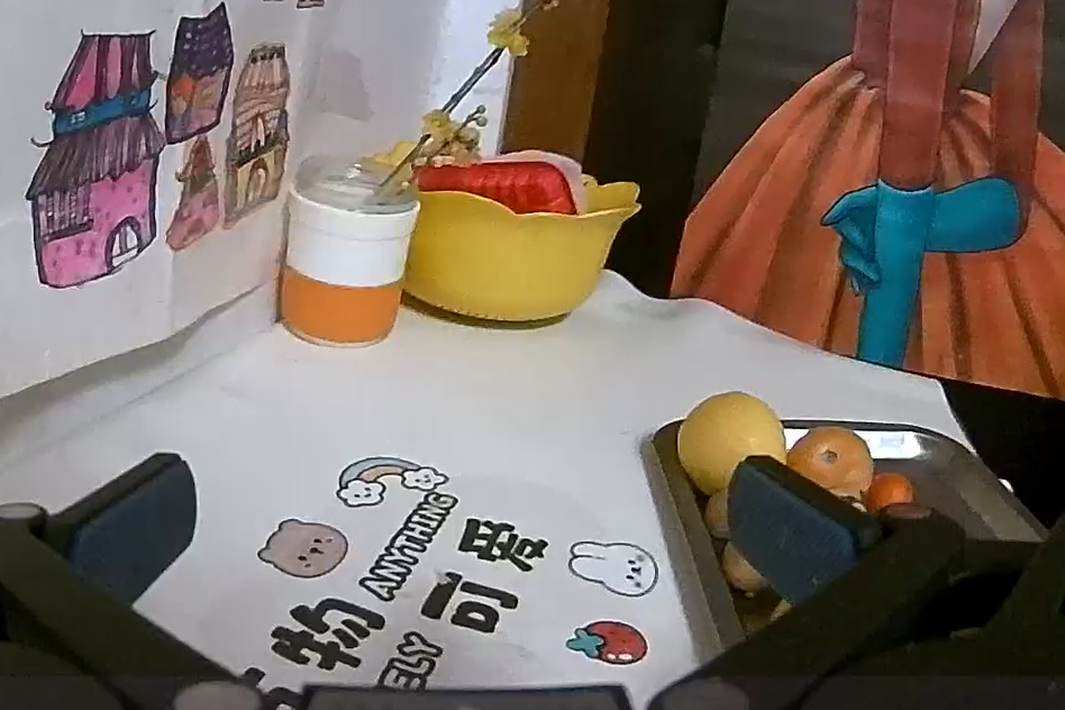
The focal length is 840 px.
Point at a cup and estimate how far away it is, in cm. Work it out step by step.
Pixel: (344, 238)
Endpoints: (326, 344), (360, 166)
Size in the image = √((360 - 326)² + (344 - 166)²) = 181 px
Real size ≈ 11.5 cm
Depth = focal length × real size / size in the image = 840 × 11.5 / 181 = 53.4 cm
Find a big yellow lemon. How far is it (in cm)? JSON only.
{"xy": [731, 426], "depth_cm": 39.5}
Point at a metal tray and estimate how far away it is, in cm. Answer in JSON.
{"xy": [949, 476], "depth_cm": 42.3}
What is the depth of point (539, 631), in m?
0.294
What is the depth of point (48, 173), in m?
0.317
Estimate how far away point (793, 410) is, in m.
0.541
